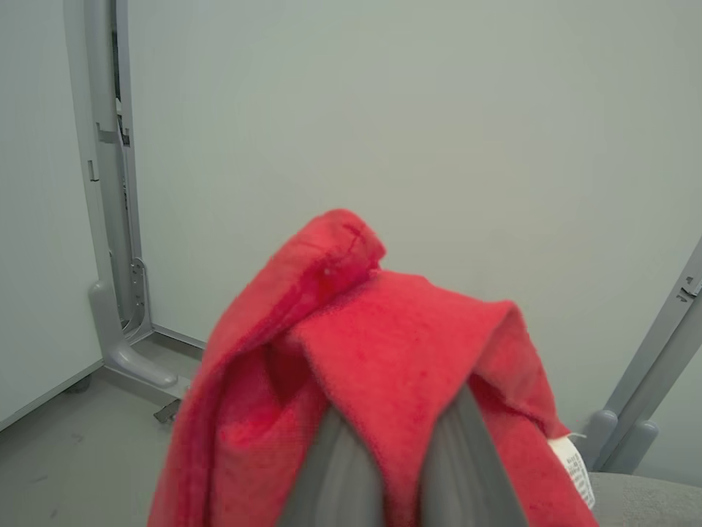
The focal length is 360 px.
Query: Out of pixel (259, 245) and pixel (670, 211), which is closer in?
Result: The nearer one is pixel (670, 211).
Query: What's the as-the-crow-flies distance from pixel (88, 293) to pixel (259, 245)? Give it in inches.
Result: Straight line: 12.1 inches.
Query: How far away from the viewer does pixel (88, 293) sit? Give it in inches.
Result: Depth: 26.3 inches.
Query: Give the range difference of pixel (28, 449) relative to pixel (431, 20). Give it in inches.
Result: Roughly 7.2 inches farther from the camera.
Query: What's the distance from my viewpoint to pixel (631, 99)? Give it in inches.
Result: Depth: 16.3 inches.
